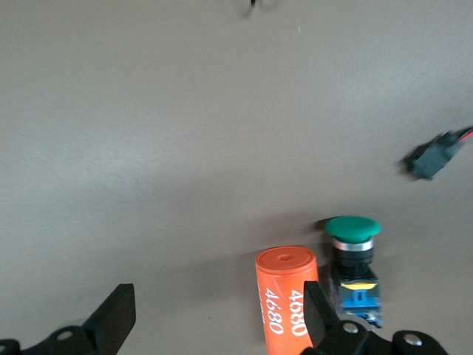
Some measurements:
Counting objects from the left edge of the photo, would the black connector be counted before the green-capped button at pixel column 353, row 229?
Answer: no
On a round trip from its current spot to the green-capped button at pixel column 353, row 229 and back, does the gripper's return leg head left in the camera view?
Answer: yes
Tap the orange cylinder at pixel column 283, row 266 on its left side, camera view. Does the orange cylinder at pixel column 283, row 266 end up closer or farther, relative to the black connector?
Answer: closer
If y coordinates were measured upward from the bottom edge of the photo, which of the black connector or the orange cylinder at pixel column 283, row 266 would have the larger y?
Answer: the black connector
